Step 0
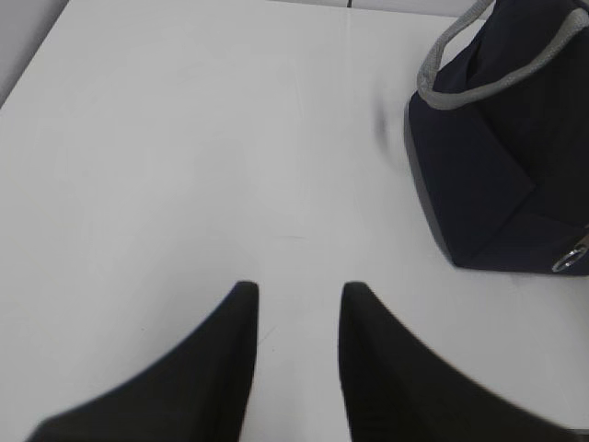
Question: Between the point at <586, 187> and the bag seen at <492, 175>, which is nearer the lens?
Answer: the point at <586, 187>

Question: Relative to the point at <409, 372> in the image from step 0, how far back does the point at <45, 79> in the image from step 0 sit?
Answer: 0.451 m

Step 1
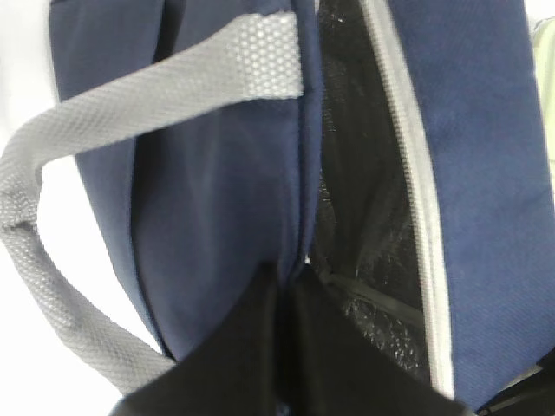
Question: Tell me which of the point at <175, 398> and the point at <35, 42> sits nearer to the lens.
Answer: the point at <175, 398>

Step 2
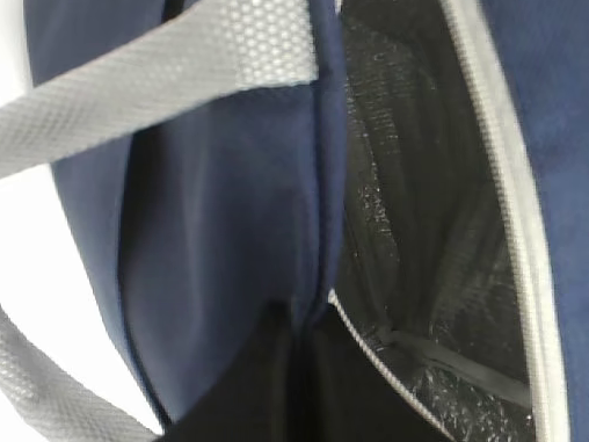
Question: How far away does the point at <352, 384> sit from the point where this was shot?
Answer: 0.087 m

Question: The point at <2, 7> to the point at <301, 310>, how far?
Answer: 0.227 m

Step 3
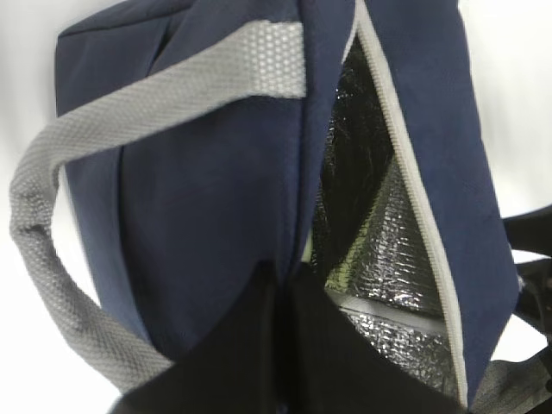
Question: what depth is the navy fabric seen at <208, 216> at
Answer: 0.133 m

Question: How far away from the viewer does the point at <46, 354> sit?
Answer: 0.270 m

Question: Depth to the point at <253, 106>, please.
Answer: 0.113 m

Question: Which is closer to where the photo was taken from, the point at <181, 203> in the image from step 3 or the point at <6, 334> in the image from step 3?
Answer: the point at <181, 203> in the image from step 3

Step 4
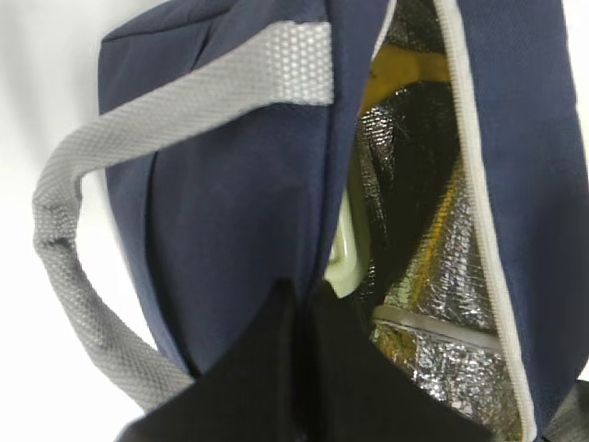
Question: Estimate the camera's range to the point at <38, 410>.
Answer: 0.270 m

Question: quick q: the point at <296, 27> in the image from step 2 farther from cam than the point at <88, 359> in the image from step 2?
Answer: no

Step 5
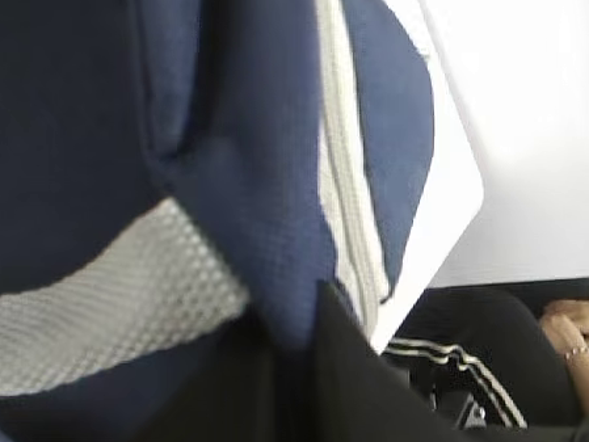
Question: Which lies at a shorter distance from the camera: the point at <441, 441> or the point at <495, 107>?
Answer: the point at <441, 441>

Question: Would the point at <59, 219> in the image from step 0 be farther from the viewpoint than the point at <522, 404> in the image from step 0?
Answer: yes

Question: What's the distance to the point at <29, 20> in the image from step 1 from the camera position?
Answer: 0.249 m

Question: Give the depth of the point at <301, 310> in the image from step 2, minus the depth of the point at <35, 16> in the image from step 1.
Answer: -0.138 m

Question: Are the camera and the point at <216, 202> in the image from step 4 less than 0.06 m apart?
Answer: no

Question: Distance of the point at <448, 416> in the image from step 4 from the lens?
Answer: 0.063 m

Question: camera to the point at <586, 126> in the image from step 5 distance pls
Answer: 0.716 m

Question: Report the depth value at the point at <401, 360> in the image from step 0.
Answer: 0.081 m

